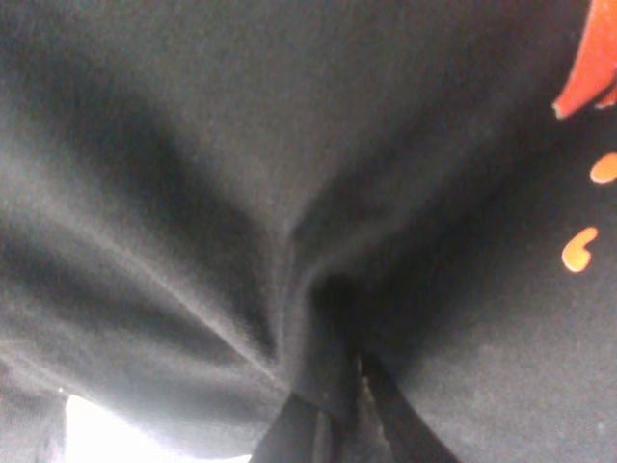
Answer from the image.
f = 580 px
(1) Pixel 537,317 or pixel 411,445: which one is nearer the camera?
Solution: It looks like pixel 411,445 is nearer.
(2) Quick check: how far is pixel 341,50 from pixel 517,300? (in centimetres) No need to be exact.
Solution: That's roughly 5 cm.
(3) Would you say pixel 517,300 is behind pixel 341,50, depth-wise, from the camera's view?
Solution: yep
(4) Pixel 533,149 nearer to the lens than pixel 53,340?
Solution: yep
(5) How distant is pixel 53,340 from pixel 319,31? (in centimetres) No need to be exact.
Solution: I'd say 8 cm.
